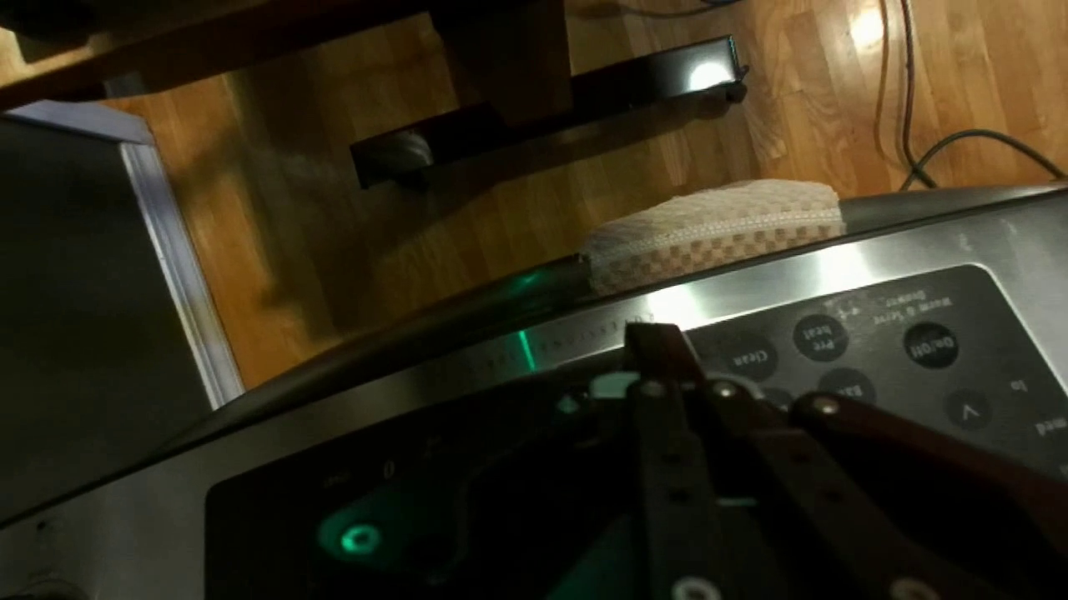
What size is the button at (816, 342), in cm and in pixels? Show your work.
Real size ≈ 1.8 cm
Edge pixels: (807, 357), (834, 317)
Apparent size = √((834 − 807)² + (357 − 317)²) = 48 px
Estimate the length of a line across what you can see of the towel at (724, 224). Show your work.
Real size ≈ 15.5 cm
Edge pixels: (584, 261), (837, 196)
Apparent size = √((837 − 584)² + (261 − 196)²) = 261 px
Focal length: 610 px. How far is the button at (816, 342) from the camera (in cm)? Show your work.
Distance from the camera = focal length × real size ÷ apparent size = 610 × 1.8 ÷ 48 = 22.9 cm
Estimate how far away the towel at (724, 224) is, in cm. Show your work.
Distance from the camera = focal length × real size ÷ apparent size = 610 × 15.5 ÷ 261 = 36.2 cm
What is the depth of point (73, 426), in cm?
80.0
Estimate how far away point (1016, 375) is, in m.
0.204
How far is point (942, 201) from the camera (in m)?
0.335
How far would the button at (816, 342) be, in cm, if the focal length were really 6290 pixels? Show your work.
Distance from the camera = focal length × real size ÷ apparent size = 6290 × 1.8 ÷ 48 = 235.9 cm
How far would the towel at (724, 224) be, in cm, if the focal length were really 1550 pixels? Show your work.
Distance from the camera = focal length × real size ÷ apparent size = 1550 × 15.5 ÷ 261 = 92.0 cm
